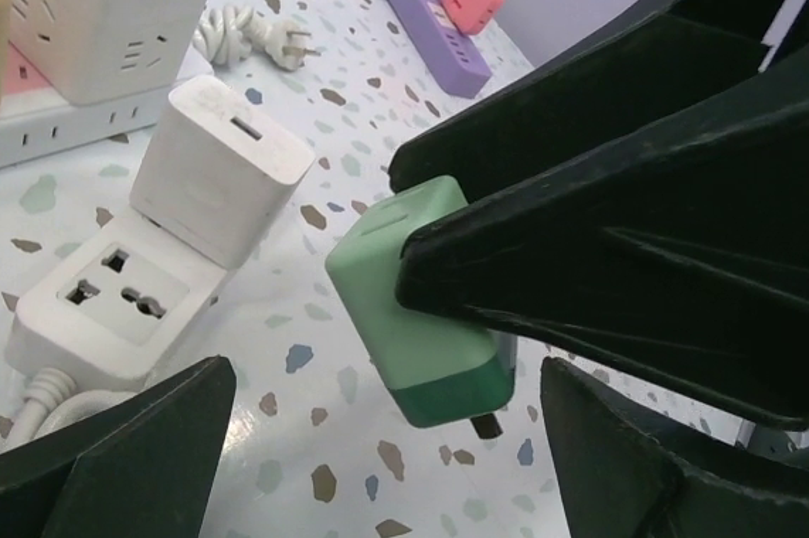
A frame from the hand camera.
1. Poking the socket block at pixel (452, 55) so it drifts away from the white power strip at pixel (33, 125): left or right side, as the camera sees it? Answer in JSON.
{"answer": "left"}
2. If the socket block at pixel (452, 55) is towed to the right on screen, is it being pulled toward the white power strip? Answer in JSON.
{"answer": "no"}
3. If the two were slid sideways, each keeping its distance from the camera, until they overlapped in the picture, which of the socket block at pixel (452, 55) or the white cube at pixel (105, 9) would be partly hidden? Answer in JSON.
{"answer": "the socket block"}
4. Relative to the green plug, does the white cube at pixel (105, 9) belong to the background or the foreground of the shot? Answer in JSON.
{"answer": "the background"}
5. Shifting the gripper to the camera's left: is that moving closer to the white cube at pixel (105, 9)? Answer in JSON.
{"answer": "yes"}
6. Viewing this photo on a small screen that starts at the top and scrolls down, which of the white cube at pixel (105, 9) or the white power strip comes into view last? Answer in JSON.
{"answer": "the white power strip"}
